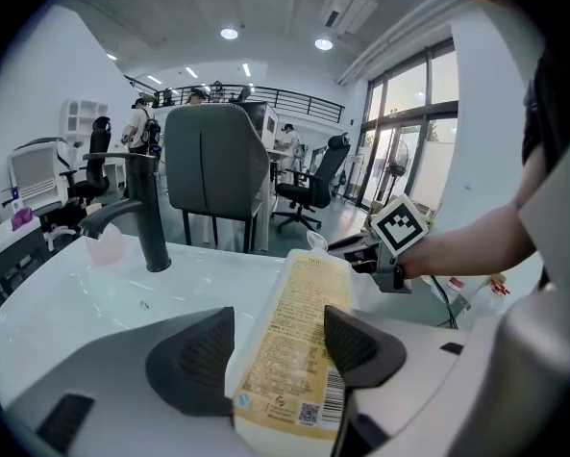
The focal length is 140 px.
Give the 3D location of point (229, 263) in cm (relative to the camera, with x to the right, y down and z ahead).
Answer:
(-10.0, 6.2, 24.6)

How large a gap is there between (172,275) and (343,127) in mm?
6318

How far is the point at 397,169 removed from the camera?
5.638 ft

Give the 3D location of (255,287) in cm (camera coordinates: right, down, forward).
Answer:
(-4.6, 9.1, 21.3)

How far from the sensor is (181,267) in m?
0.21

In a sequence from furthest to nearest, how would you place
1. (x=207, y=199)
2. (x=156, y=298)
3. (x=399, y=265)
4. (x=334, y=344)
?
(x=207, y=199) > (x=399, y=265) > (x=156, y=298) > (x=334, y=344)

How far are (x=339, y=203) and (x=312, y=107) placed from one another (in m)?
3.88

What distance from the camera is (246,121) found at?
39.9cm

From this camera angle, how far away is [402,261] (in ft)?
0.64

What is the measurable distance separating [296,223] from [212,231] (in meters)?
1.05

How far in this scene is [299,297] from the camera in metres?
0.13

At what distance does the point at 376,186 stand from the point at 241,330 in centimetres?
440.8

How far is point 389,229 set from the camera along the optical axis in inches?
7.44

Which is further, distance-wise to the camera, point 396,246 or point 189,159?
point 189,159

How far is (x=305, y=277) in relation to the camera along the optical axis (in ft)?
0.50

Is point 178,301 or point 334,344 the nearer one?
point 334,344

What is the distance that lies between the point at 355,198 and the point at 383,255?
4.69m

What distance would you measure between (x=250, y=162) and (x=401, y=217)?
0.46 meters

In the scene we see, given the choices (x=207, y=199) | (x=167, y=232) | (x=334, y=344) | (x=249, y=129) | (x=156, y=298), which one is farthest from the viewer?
(x=167, y=232)

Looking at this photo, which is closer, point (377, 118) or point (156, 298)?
point (156, 298)

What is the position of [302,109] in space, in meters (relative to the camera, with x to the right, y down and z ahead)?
(0.675, -4.442, 4.607)

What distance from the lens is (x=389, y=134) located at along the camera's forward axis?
118.40 inches

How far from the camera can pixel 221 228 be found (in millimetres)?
1394
